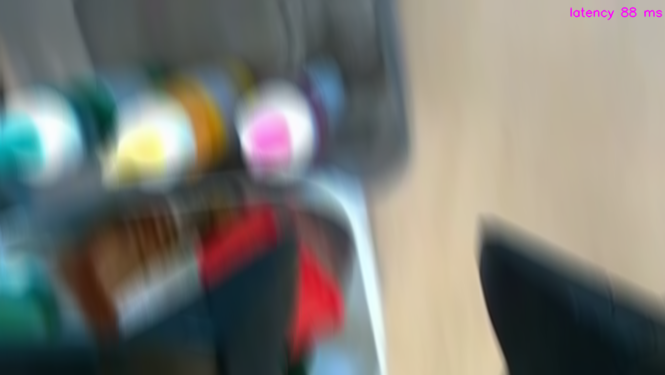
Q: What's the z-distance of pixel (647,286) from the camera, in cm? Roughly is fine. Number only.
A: 27
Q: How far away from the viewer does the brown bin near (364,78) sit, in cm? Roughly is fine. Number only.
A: 25
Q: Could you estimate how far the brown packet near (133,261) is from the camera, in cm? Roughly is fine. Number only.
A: 21
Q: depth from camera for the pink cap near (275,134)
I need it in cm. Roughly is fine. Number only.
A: 16
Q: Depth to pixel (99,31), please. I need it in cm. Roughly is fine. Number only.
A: 26
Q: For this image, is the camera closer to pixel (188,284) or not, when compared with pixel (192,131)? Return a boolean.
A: False
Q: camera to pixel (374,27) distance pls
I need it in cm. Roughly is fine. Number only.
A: 24
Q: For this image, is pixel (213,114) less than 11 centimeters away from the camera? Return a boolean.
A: False
